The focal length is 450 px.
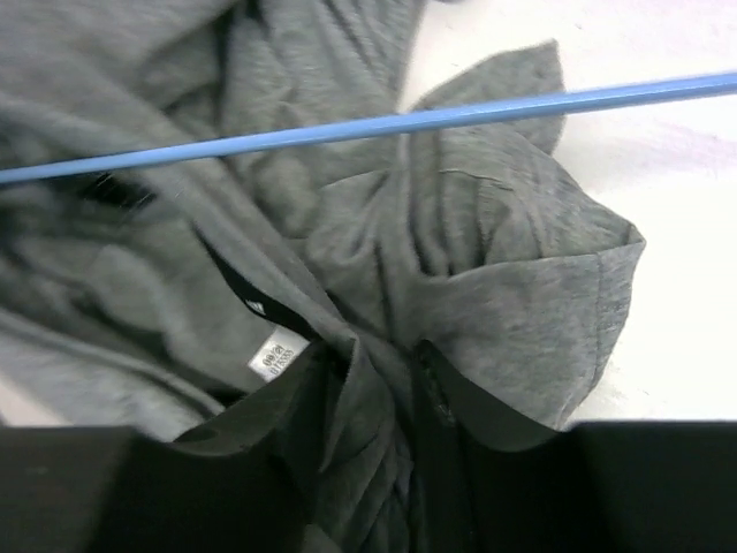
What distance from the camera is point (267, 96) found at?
0.192 metres

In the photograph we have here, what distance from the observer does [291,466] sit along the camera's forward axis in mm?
85

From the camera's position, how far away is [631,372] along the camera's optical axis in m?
0.151

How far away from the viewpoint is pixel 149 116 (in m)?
0.151

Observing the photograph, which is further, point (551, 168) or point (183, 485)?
point (551, 168)

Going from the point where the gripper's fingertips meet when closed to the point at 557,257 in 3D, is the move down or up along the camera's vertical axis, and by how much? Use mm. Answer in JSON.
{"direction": "up", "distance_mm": 30}

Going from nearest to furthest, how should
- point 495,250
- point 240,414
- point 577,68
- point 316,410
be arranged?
point 240,414 → point 316,410 → point 495,250 → point 577,68

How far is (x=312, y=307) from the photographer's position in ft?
0.448

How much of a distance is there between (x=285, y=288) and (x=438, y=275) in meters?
0.047

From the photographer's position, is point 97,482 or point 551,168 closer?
point 97,482

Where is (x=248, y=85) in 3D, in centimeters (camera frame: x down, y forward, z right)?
(-8.4, 19.5, -5.4)

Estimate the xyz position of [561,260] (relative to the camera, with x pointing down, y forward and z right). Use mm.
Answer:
(-5, 128, 53)

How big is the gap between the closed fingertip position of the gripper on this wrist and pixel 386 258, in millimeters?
31

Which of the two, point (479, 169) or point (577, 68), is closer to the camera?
point (479, 169)

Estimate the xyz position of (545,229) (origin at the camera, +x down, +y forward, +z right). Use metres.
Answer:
(-0.015, 0.137, 0.052)

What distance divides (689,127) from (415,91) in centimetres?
10.0

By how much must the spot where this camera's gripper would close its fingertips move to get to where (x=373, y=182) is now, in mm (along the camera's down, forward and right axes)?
(-59, 16, 2)

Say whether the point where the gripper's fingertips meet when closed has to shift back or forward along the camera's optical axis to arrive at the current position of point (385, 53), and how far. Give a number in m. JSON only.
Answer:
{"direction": "forward", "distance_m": 0.036}

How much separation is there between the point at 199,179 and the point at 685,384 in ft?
0.546

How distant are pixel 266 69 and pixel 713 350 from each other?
198 millimetres

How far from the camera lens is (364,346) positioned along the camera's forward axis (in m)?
0.149

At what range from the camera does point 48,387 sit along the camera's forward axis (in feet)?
0.431

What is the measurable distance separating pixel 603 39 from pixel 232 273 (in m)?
0.154

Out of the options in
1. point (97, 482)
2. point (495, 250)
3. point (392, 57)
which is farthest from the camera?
point (392, 57)

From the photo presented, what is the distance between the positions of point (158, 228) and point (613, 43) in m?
0.174

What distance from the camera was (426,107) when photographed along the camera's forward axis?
174 mm

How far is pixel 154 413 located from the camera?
13.4cm
